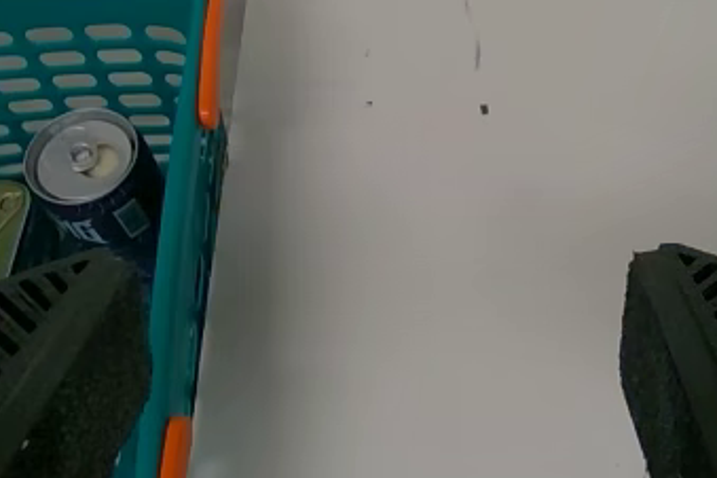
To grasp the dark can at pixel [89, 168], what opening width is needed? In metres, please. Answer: Somewhere near 0.053 m.
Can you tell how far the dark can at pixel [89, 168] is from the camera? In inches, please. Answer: Its depth is about 15.4 in.
